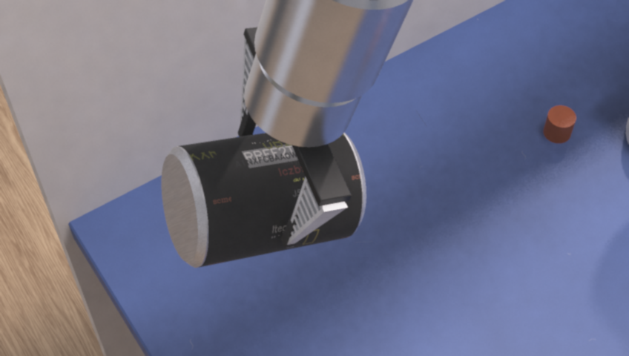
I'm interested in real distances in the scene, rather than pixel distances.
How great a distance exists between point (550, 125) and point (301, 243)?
18.26 inches

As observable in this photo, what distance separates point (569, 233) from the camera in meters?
1.00

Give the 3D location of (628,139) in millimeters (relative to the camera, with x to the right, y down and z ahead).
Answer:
(308, -38, 1053)

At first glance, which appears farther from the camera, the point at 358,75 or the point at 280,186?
the point at 280,186

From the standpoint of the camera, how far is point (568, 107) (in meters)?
1.05

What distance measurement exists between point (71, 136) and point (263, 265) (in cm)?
20.8

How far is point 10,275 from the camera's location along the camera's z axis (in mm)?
1691

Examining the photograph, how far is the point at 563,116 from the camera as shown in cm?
104.6

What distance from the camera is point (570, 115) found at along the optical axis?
1047 mm

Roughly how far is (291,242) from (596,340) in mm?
416

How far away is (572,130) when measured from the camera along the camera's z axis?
105.2 cm

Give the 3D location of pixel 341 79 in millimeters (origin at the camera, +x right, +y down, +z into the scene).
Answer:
(13, -49, 531)

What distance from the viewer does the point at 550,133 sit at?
3.454 ft

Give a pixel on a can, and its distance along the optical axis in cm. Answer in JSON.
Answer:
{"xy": [248, 197], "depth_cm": 62.3}

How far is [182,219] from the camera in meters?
0.64

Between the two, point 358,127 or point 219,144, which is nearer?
point 219,144

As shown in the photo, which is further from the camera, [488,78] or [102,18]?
[488,78]
